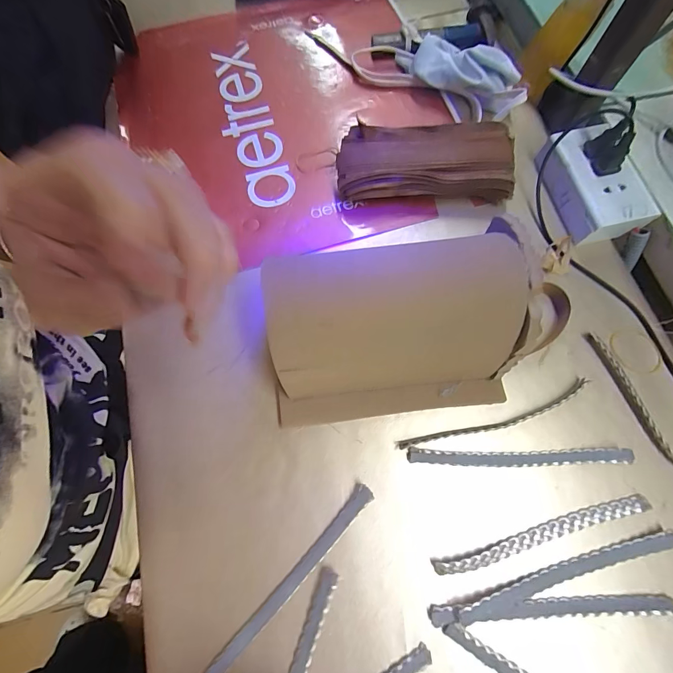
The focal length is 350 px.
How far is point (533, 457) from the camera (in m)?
0.301
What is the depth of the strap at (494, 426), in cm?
31.9
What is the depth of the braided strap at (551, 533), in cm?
29.0
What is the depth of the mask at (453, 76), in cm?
43.0
